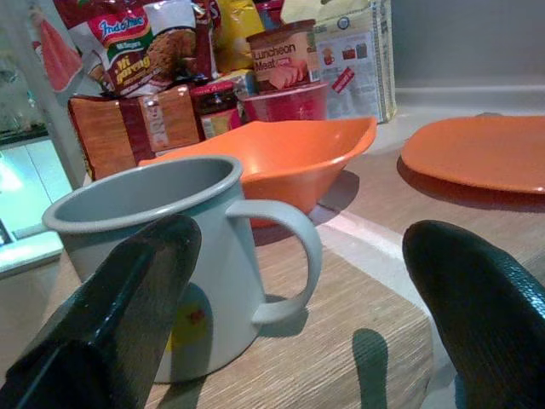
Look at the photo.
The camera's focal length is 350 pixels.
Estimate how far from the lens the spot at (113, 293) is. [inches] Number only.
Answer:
2.5
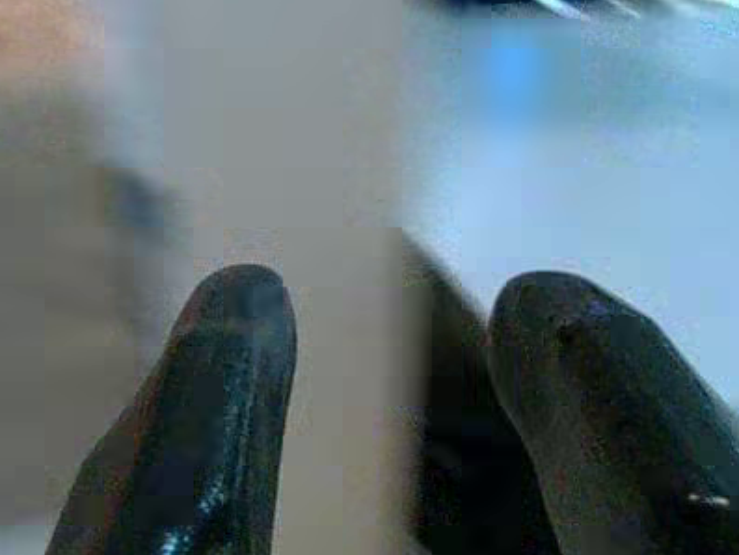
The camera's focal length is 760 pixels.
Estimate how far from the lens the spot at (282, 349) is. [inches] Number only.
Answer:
3.3
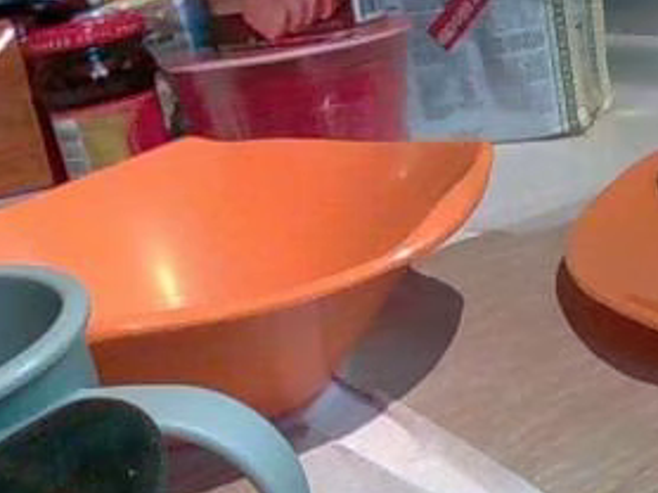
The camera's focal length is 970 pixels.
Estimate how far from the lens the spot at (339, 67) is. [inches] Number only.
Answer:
17.8
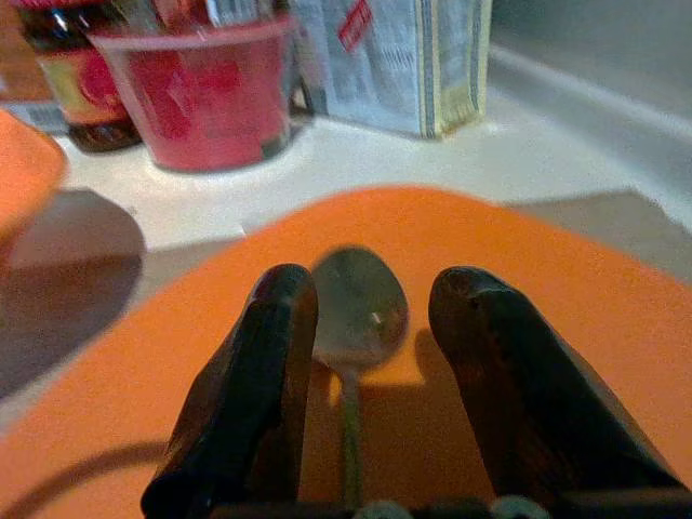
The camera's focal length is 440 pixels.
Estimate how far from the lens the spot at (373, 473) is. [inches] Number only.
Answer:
4.2
